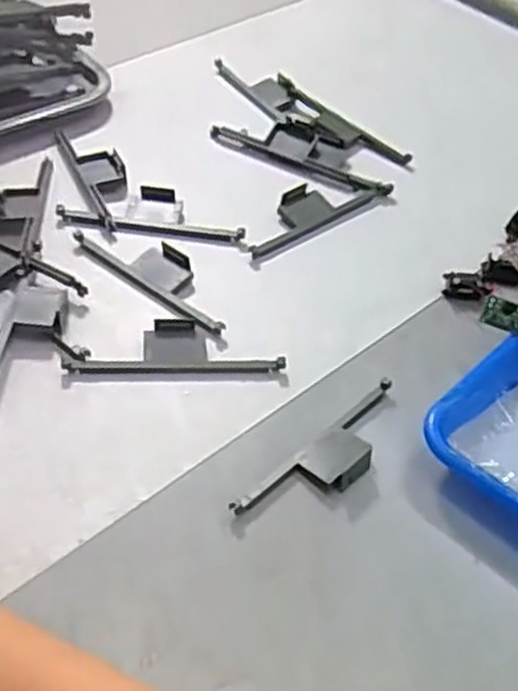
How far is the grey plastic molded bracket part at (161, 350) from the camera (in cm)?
48.2
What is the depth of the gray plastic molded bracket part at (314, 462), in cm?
43.9
